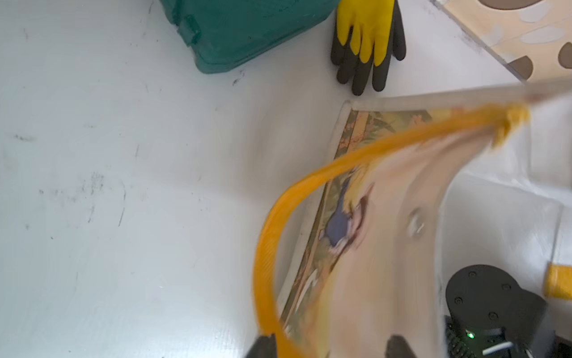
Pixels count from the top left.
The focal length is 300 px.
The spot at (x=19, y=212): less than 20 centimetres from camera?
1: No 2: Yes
1
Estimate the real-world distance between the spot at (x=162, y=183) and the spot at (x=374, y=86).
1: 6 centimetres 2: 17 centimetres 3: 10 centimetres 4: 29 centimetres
4
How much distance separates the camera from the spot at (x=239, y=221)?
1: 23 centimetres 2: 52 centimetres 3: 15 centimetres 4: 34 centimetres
4
